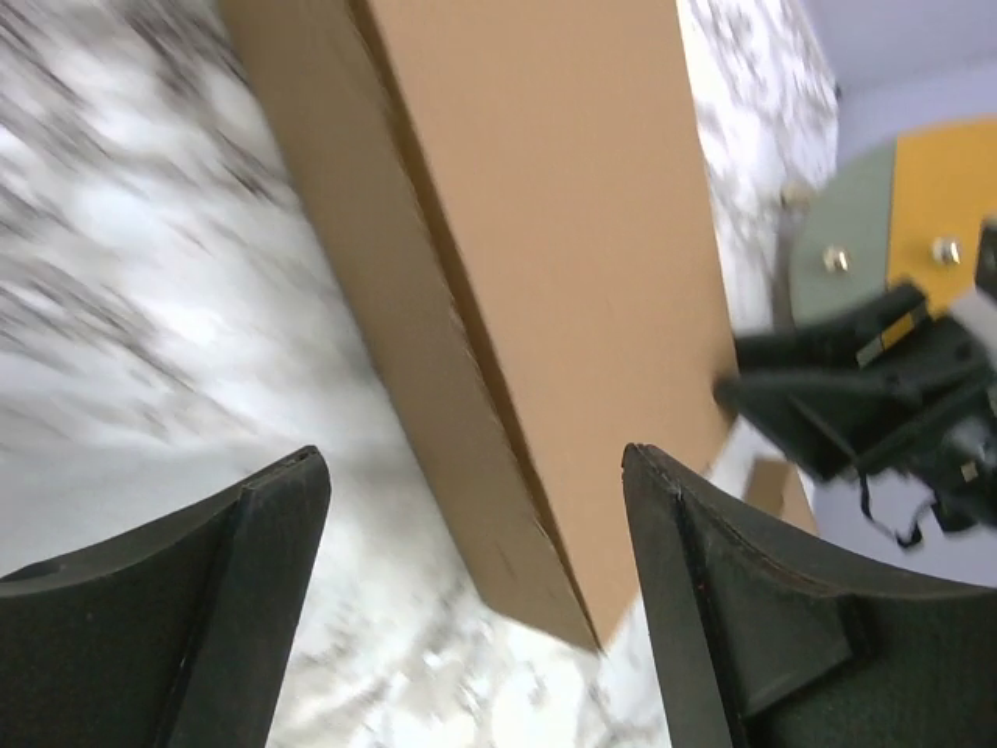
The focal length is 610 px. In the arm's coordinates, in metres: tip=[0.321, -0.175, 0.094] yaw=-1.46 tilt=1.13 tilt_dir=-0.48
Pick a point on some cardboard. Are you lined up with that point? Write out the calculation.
Cardboard: pixel (493, 156)
Spot straight below the gripper: (292, 434)
Offset right in the image ≈ 0.026 m
Offset up in the image ≈ 0.084 m
Image right, in the arm's axes = (cos(yaw), sin(yaw)) = (cos(-1.46), sin(-1.46)) = (0.111, -0.994)
Image up, in the arm's axes = (-sin(yaw), cos(yaw)) = (0.994, 0.111)
Move = offset right * image right + offset up * image up = 0.026 * (0.111, -0.994) + 0.084 * (0.994, 0.111) = (0.086, -0.017) m
Target = tip + move = (0.321, -0.175) + (0.086, -0.017) = (0.407, -0.192) m
Distance to move = sqrt(0.086^2 + (-0.017)^2) = 0.088 m
Lined up (within 0.02 m)? 0.088 >= 0.02, so no
